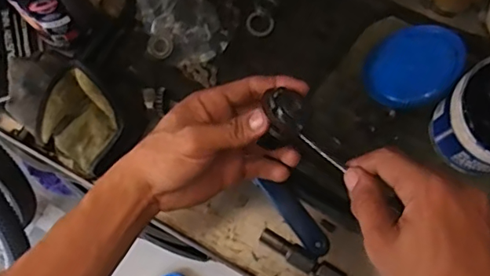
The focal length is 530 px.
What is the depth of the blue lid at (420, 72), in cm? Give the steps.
Edges: (363, 67), (464, 66)
Real span ≈ 10.5 cm
Apparent span = √((464 − 363)² + (67 − 66)²) = 101 px
Distance from the camera = focal length × real span / apparent span = 530 × 10.5 / 101 = 55.1 cm
